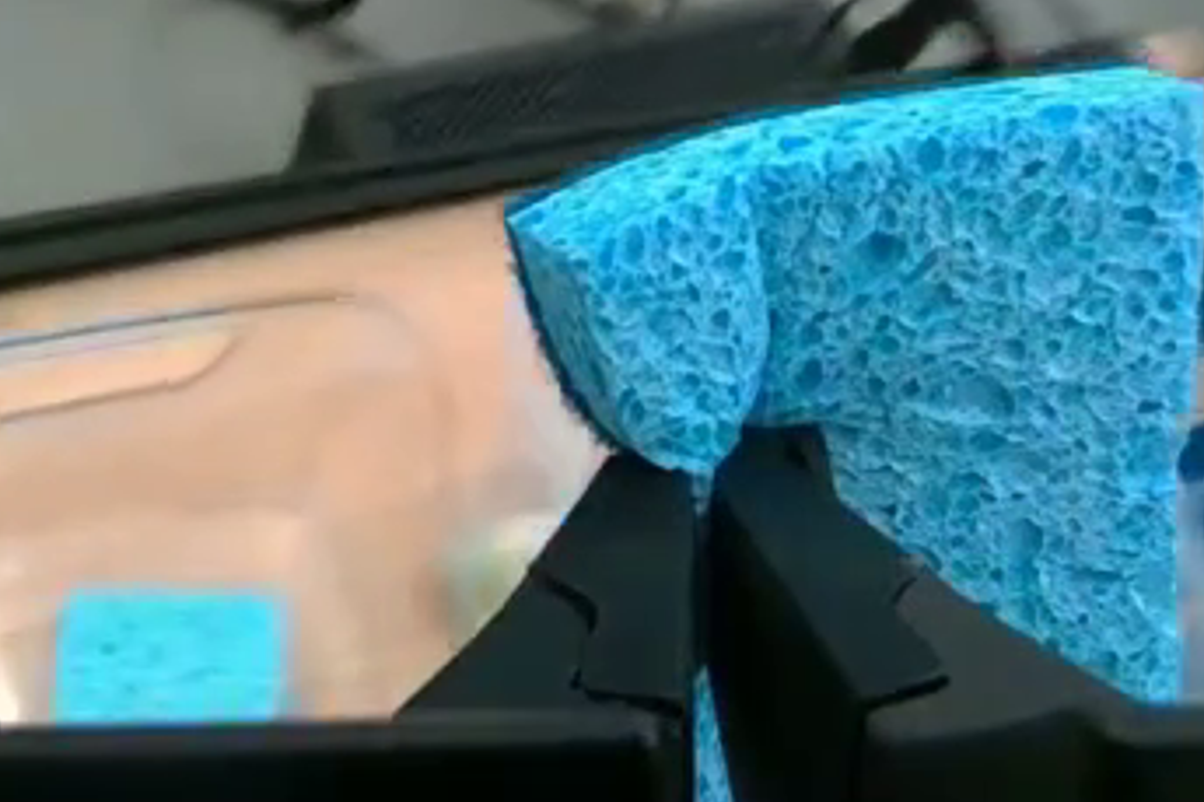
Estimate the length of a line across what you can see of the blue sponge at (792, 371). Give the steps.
True span: about 6.2 cm
Endpoints: (553, 363), (1193, 385)
Span in the image = sqrt((1193 - 553)^2 + (385 - 363)^2) = 640 px
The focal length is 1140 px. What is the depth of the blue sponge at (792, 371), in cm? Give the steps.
Distance from the camera = focal length * true span / span in the image = 1140 * 6.2 / 640 = 11.0 cm
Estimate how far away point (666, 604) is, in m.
0.07
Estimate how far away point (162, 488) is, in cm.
37.1
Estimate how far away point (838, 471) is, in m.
0.11
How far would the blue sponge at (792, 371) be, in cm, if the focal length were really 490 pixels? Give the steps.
Distance from the camera = focal length * true span / span in the image = 490 * 6.2 / 640 = 4.7 cm
